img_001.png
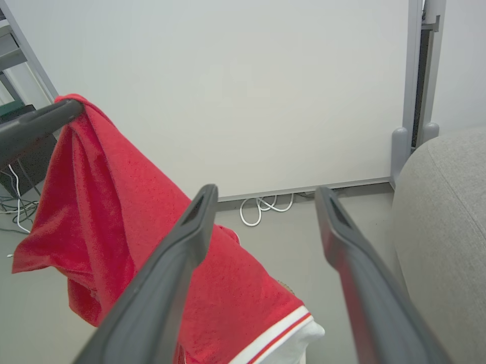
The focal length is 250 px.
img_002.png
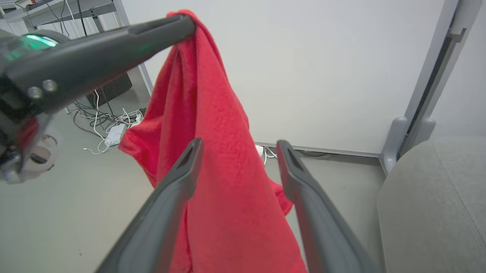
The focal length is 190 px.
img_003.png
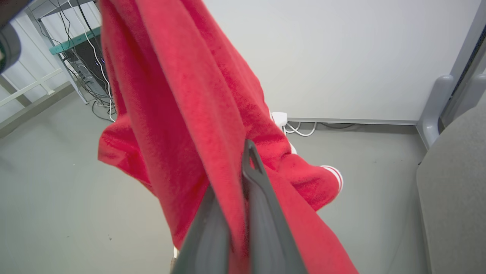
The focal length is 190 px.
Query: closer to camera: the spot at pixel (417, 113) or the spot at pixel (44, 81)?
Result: spot at pixel (417, 113)
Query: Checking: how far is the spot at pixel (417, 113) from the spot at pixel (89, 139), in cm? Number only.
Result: 166.6
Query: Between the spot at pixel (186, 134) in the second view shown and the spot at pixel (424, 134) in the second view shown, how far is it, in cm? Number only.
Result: 79.2
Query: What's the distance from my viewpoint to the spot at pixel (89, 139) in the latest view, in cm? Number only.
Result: 118.2
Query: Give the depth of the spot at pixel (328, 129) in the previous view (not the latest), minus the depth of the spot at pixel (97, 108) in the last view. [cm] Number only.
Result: -82.6
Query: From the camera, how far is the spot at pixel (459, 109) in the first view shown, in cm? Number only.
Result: 57.7
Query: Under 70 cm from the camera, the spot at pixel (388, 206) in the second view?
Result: yes
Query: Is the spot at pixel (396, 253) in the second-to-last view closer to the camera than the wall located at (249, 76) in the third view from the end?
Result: yes
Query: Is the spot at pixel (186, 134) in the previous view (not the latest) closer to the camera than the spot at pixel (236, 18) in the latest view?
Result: yes
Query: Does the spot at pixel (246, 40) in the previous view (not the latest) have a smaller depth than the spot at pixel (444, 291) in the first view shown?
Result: no
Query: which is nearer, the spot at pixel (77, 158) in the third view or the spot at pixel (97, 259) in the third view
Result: spot at pixel (97, 259) in the third view
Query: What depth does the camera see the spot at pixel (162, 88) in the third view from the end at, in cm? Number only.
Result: 69.7
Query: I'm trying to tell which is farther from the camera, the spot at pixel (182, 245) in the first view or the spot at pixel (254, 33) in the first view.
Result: spot at pixel (254, 33) in the first view
